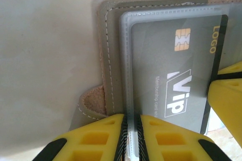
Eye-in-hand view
- In the picture from the camera on the wrist, what's the up/down difference between the card holder at pixel (112, 44) and the gripper's direction line?
Options: 4.6 centimeters down | 4.6 centimeters up
- 4.6 centimeters up
- Going by the picture from the wrist, should the gripper shift up or shift down to point at the grey VIP card at pixel (167, 69)?
Options: down | up
- up
- Does the grey VIP card at pixel (167, 69) lie left or right of the jaws?
Options: left | right
- right
- Could you estimate how far the grey VIP card at pixel (167, 69) is from the camera?
Options: 15.1 centimeters | 8.6 centimeters
- 8.6 centimeters
